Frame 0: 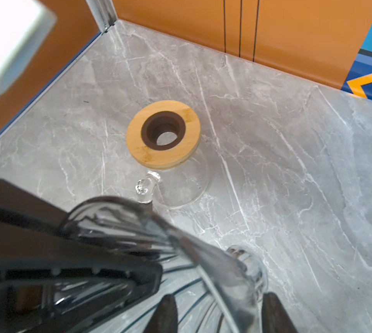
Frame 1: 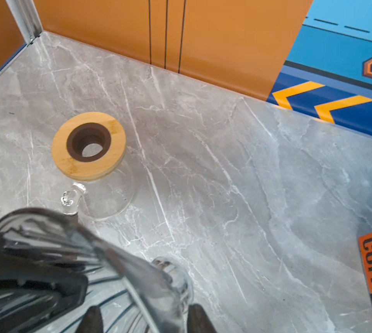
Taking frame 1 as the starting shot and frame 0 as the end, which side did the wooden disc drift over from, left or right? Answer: Left
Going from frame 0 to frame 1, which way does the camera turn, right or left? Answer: Right
